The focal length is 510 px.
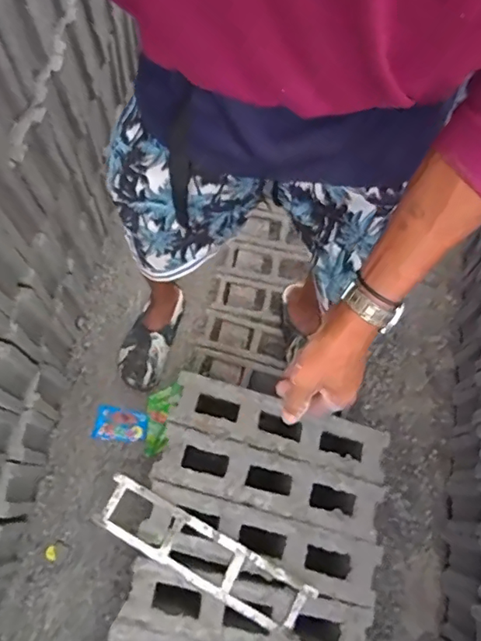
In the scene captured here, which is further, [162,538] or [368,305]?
[162,538]

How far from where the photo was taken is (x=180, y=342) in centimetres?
126.2

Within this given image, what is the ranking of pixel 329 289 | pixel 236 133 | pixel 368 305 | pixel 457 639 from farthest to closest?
1. pixel 457 639
2. pixel 329 289
3. pixel 236 133
4. pixel 368 305

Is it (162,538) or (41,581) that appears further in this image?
(41,581)

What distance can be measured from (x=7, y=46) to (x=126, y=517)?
2.982 feet

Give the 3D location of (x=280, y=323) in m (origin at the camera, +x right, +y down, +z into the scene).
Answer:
(0.095, 0.006, 1.228)

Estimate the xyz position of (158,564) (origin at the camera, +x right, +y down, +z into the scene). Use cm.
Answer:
(-13.7, 40.4, 88.2)

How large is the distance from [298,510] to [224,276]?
0.567m

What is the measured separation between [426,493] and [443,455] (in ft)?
0.318

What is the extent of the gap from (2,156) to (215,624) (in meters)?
0.801

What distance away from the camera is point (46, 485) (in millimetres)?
1159

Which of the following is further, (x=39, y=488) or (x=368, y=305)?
(x=39, y=488)

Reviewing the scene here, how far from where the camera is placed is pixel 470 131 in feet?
1.223

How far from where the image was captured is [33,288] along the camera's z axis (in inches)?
35.80

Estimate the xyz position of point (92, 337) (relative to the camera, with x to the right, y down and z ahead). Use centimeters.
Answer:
(-36.9, 3.9, 126.2)

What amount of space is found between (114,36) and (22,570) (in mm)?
1160

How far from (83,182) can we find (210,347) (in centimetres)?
47.2

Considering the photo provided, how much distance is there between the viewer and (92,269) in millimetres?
1307

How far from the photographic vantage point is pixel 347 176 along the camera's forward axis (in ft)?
1.838

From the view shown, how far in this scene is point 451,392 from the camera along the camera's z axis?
4.036ft

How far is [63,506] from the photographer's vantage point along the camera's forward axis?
1.149m

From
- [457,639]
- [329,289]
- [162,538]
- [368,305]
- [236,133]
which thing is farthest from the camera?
[457,639]

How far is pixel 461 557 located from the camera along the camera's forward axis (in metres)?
1.113
